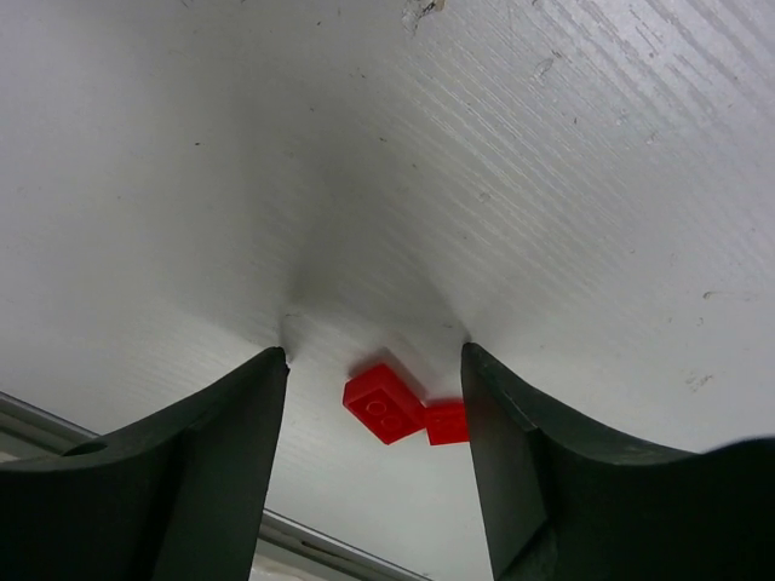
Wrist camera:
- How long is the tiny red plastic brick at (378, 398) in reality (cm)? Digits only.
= 2.7
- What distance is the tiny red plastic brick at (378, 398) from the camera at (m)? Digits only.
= 0.151
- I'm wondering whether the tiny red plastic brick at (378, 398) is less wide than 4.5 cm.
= Yes
